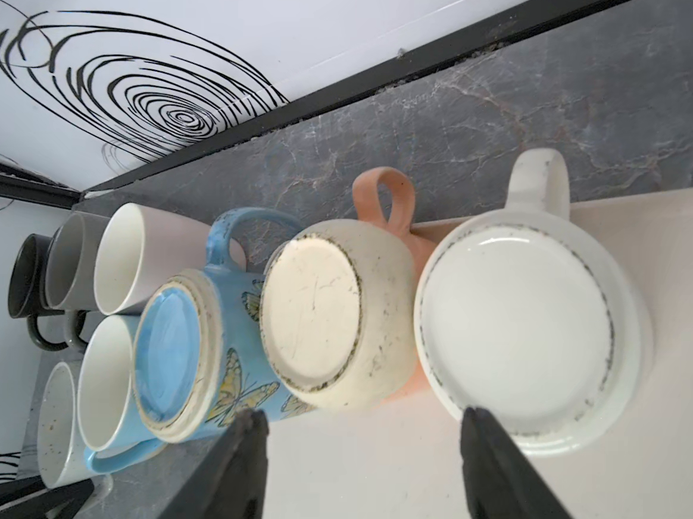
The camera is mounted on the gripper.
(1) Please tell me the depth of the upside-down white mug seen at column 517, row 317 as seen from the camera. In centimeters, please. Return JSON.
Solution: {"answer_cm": 14.3}
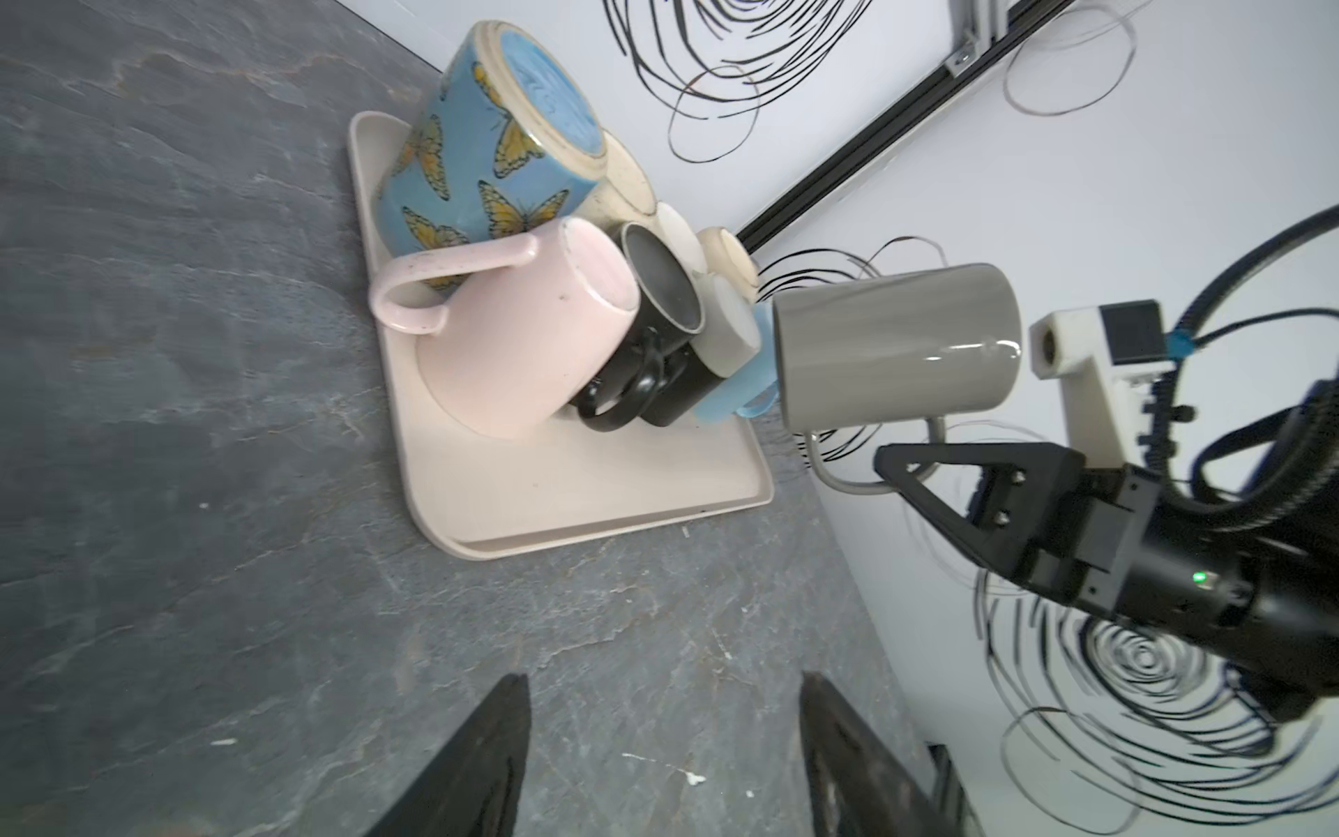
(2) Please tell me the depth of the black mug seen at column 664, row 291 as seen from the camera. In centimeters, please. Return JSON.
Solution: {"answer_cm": 29.1}
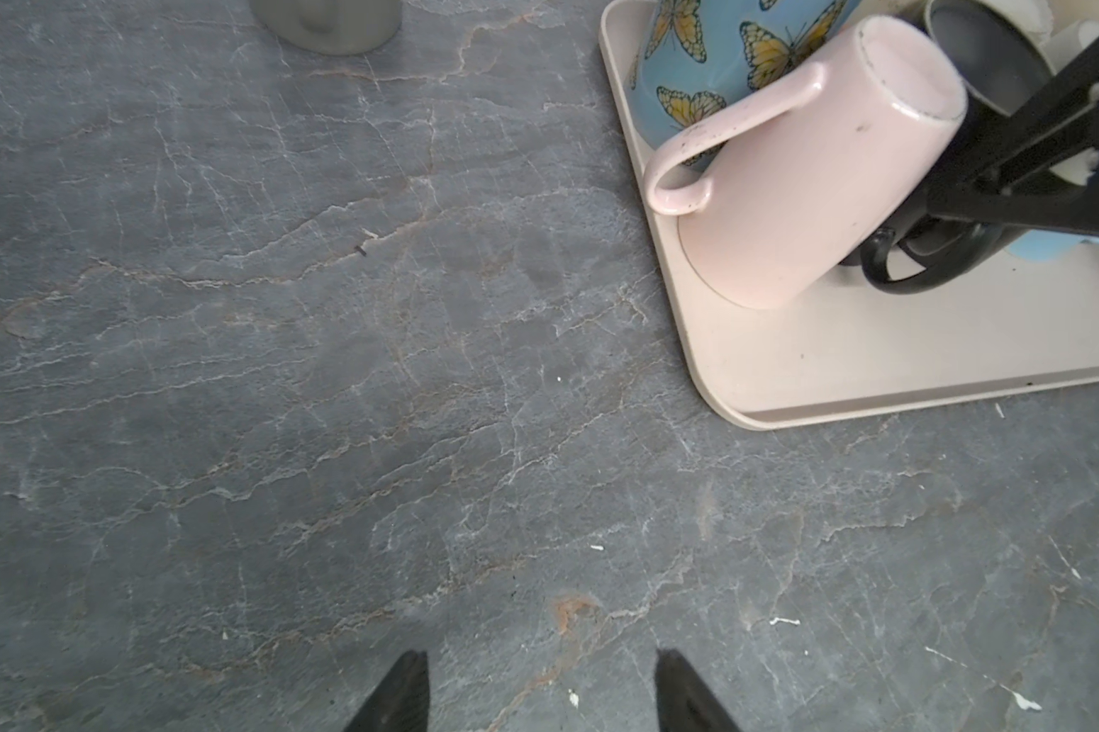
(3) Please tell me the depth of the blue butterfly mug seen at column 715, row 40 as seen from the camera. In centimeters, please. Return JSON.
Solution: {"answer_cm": 22.2}
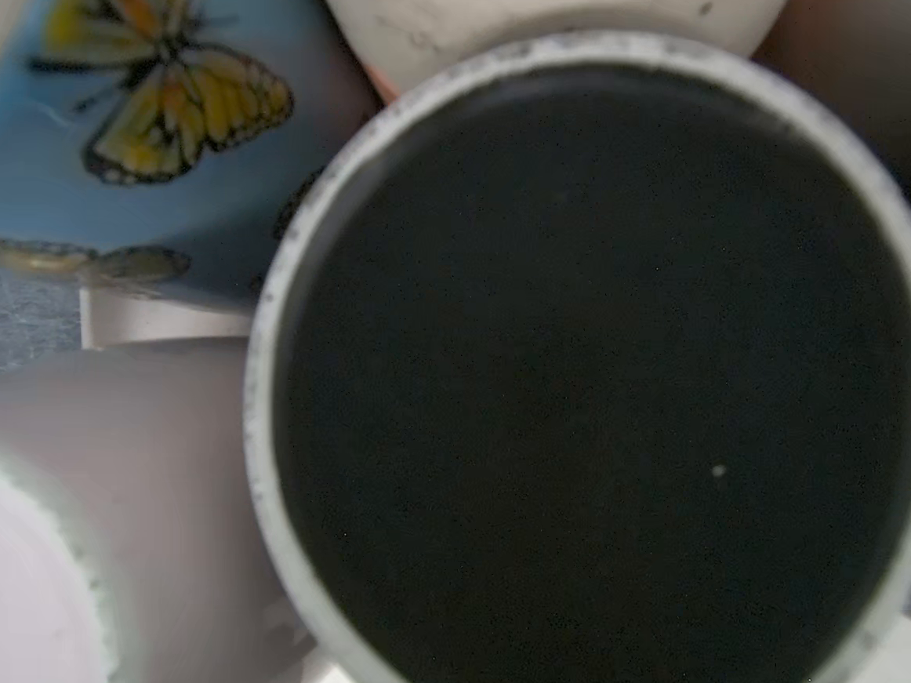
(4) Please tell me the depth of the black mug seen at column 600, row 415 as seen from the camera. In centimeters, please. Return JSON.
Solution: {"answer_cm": 6.0}
